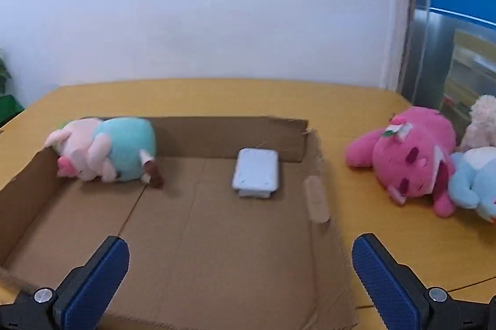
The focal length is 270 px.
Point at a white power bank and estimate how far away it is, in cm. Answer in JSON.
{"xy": [257, 166], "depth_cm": 41.9}
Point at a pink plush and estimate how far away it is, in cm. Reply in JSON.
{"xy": [409, 154], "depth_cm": 34.7}
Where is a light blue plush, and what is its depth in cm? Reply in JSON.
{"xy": [132, 135], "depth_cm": 38.1}
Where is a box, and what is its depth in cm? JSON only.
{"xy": [225, 272], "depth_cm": 29.2}
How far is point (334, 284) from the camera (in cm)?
22.6
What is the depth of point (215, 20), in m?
0.805
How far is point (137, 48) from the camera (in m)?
0.863
